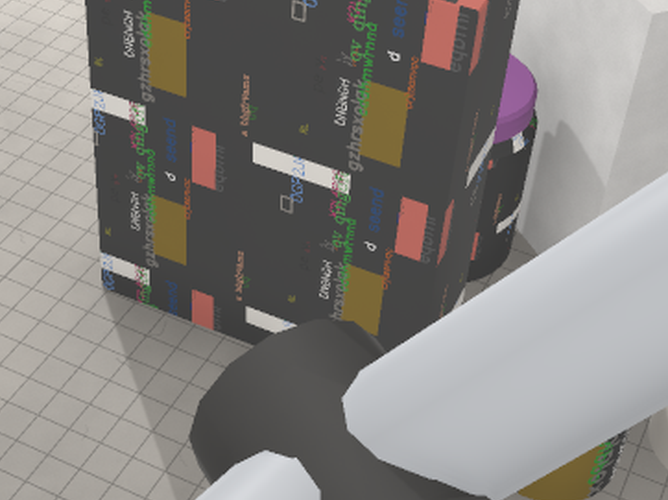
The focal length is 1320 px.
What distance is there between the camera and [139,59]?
1.799 feet

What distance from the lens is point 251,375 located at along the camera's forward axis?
0.42 m

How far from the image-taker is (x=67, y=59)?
2.608ft

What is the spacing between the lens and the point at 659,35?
0.57 m

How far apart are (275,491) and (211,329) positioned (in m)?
0.25

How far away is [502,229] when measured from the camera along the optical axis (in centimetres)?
65.4

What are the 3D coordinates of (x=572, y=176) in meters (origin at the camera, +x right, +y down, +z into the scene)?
(0.117, -0.036, 0.645)

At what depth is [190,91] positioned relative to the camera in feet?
1.79

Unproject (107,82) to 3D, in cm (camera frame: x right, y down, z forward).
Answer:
(-9.7, -7.2, 56.4)

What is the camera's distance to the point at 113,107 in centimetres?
57.2

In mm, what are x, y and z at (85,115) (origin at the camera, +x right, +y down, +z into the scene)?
(-143, -77, 756)

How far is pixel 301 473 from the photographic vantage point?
0.40 m

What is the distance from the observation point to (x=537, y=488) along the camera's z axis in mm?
563

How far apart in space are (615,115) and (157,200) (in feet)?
0.69
